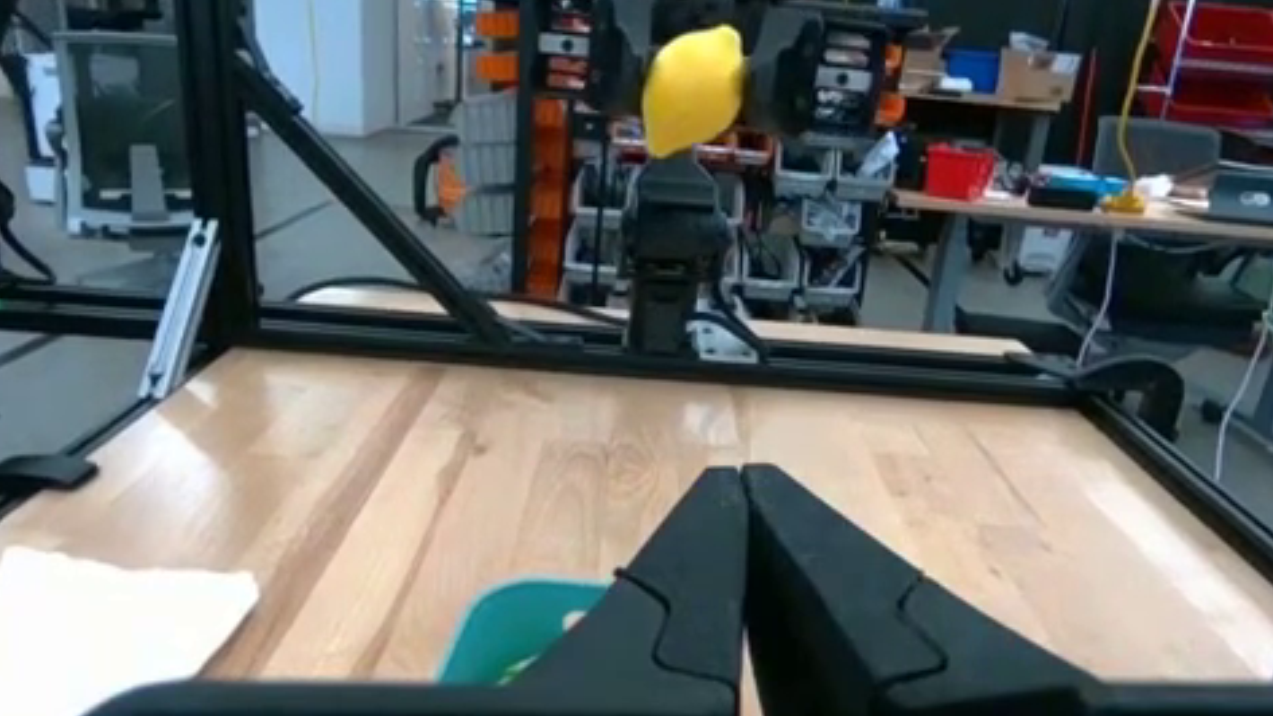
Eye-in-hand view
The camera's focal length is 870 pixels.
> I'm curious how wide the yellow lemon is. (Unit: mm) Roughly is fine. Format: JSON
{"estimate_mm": 42}
